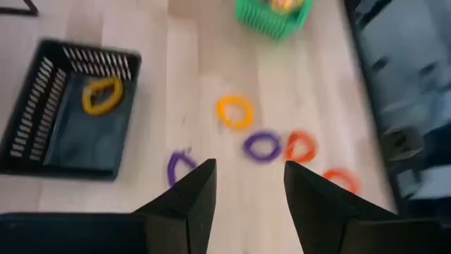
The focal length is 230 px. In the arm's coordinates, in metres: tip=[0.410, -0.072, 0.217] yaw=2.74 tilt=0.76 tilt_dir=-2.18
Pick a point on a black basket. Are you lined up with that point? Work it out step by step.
Black basket: pixel (61, 143)
Going straight down, the gripper lands at: (206, 204)
Offset right in the picture ≈ -0.182 m
Offset up in the picture ≈ 0.067 m
Picture right, in the arm's axes = (cos(yaw), sin(yaw)) = (cos(2.74), sin(2.74)) = (-0.920, 0.391)
Picture up, in the arm's axes = (-sin(yaw), cos(yaw)) = (-0.391, -0.920)
Move = offset right * picture right + offset up * picture up = -0.182 * (-0.920, 0.391) + 0.067 * (-0.391, -0.920) = (0.141, -0.133) m
New position = tip + move = (0.410, -0.072) + (0.141, -0.133) = (0.551, -0.205) m
Length of the move = sqrt(0.141^2 + (-0.133)^2) = 0.194 m
Lined up (within 0.02 m)? 0.194 >= 0.02, so no
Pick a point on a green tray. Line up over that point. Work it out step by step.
Green tray: pixel (277, 25)
Going straight down, the gripper lands at: (206, 204)
Offset right in the picture ≈ 0.099 m
Offset up in the picture ≈ 0.267 m
Picture right, in the arm's axes = (cos(yaw), sin(yaw)) = (cos(2.74), sin(2.74)) = (-0.920, 0.391)
Picture up, in the arm's axes = (-sin(yaw), cos(yaw)) = (-0.391, -0.920)
Move = offset right * picture right + offset up * picture up = 0.099 * (-0.920, 0.391) + 0.267 * (-0.391, -0.920) = (-0.195, -0.207) m
New position = tip + move = (0.410, -0.072) + (-0.195, -0.207) = (0.215, -0.279) m
Length of the move = sqrt((-0.195)^2 + (-0.207)^2) = 0.284 m
Lined up to begin with (within 0.02 m)? 0.284 >= 0.02, so no
